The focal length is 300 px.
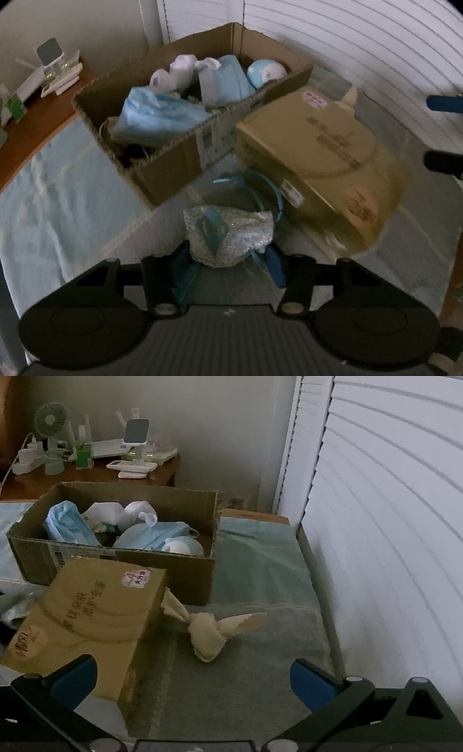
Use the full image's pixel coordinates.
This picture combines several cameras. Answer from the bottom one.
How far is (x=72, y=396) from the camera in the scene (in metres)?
0.78

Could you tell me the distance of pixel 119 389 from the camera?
0.79m

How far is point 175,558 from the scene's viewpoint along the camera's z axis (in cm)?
26.2

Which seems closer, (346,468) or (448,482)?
(448,482)

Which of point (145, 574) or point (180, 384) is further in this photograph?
point (180, 384)

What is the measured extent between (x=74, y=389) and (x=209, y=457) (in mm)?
519

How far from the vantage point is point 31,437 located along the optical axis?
2.443 feet

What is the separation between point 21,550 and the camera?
259 millimetres

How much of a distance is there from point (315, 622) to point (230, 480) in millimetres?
777

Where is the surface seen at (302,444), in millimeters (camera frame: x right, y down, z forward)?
(178, -294, 684)

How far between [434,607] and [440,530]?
5.0 centimetres

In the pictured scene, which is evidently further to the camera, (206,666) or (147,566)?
(147,566)

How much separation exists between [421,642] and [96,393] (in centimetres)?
102.9

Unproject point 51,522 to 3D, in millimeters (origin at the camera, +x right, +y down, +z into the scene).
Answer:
(-193, -49, 284)

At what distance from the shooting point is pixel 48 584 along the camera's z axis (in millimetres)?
291

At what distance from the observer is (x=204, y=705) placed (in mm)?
213

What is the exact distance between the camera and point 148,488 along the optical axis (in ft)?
1.19

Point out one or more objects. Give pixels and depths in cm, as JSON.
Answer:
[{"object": "tan tissue box", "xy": [100, 611], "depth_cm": 20.0}, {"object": "green bed cover", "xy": [245, 676], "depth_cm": 23.5}, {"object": "wooden nightstand", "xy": [164, 471], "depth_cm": 78.6}, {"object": "knotted cream cloth", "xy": [209, 631], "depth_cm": 23.9}]
